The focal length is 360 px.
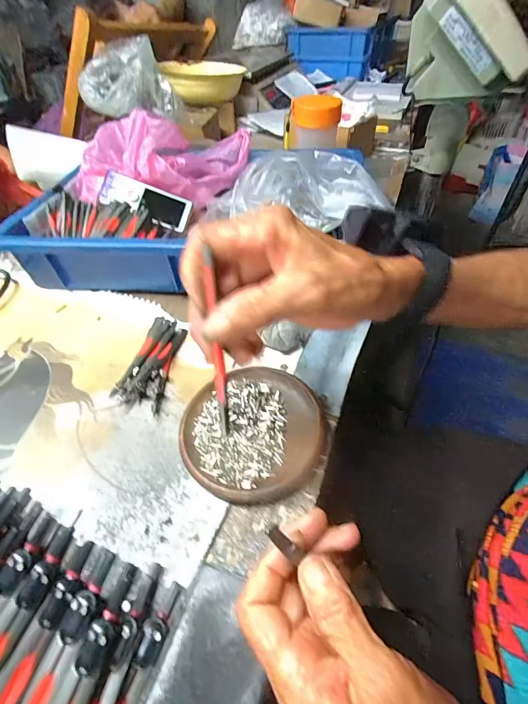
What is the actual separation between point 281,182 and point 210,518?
1.156ft

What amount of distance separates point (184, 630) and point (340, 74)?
151.6 cm

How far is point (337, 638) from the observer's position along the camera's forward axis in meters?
0.15

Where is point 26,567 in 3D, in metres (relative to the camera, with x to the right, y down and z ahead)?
(-0.139, 0.126, 0.211)

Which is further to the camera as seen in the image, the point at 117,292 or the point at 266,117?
the point at 266,117

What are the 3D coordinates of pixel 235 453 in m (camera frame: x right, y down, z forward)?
(-0.022, 0.079, 0.281)

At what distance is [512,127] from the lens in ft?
6.20

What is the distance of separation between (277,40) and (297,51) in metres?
0.07

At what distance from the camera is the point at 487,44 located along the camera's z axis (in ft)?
1.39

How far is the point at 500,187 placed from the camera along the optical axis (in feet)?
5.39

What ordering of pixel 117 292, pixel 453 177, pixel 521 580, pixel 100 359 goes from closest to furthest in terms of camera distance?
1. pixel 521 580
2. pixel 100 359
3. pixel 117 292
4. pixel 453 177

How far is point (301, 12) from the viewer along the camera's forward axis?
4.001 feet

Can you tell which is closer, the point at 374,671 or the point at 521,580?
the point at 374,671

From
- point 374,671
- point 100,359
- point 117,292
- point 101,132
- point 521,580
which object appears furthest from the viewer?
point 101,132

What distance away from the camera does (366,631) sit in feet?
0.49

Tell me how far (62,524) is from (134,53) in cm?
77.5

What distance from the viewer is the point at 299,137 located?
56.1cm

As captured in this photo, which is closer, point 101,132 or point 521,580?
point 521,580

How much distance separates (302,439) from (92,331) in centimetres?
27.0

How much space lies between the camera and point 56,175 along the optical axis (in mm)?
611

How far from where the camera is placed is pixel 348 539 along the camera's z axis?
0.645 ft

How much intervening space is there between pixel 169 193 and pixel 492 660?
59.0 cm

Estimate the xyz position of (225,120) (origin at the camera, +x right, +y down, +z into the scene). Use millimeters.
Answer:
(-85, -516, 803)
